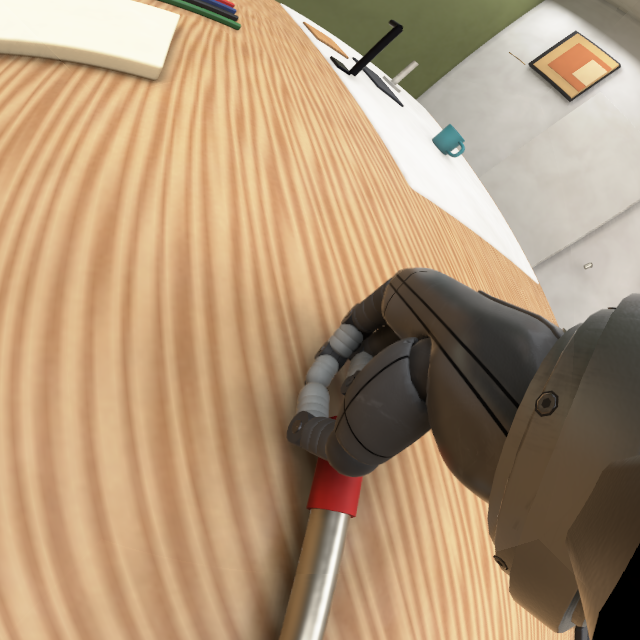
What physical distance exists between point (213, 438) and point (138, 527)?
43 millimetres

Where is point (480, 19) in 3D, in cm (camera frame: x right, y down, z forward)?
(146.8, -274.8, 178.0)

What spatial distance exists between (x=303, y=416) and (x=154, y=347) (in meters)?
0.063

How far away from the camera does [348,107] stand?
42.1 centimetres

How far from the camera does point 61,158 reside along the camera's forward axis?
0.107 meters

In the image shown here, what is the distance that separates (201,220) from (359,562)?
0.592ft

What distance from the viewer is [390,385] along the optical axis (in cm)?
7.6

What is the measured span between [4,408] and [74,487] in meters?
0.033

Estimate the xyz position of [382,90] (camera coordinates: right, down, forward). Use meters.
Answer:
(0.171, -0.629, 0.723)

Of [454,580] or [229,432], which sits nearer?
[229,432]

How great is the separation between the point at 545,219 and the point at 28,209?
8.292 feet

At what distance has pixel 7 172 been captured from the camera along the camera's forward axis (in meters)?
0.085

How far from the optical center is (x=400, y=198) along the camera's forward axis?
34.9 cm

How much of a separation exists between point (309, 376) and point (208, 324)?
4.9 cm

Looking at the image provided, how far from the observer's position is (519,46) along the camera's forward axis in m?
1.784

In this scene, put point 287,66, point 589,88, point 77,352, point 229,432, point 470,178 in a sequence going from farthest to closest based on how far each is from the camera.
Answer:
point 589,88 → point 470,178 → point 287,66 → point 229,432 → point 77,352

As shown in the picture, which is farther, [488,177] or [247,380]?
[488,177]

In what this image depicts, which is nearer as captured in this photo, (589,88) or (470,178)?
(470,178)

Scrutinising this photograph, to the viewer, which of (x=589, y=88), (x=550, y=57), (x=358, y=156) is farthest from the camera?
(x=550, y=57)

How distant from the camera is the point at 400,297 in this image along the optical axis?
0.100m

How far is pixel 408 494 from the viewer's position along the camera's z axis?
15.6 centimetres

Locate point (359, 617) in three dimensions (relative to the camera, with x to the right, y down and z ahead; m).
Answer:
(0.018, 0.135, 0.103)

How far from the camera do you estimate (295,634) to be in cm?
7.4
